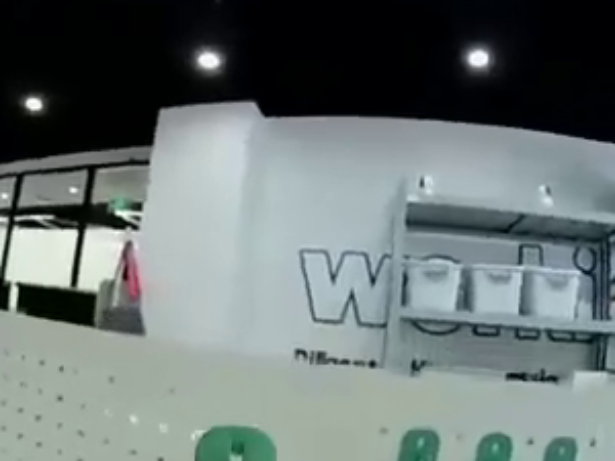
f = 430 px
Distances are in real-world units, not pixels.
[request] How distant is the spot at column 583, row 351 from the spot at column 499, row 230?
[reply] 0.97 meters
[request] How distant is the spot at column 257, row 207 from the spot at column 509, row 62?
[reply] 2.07 meters
[request] How distant is the spot at column 351, row 156 from the spot at column 144, row 320?
[reply] 1.74 meters
[request] At what distance from the camera does the spot at column 58, row 291 appear?
[reply] 3.26 meters
[request] the spot at column 257, row 207 or the spot at column 499, row 230 nearer to camera
[reply] The spot at column 499, row 230
[request] Find out if the spot at column 351, row 156 is farther than 1.3 meters from the camera
Return a boolean.
[reply] True
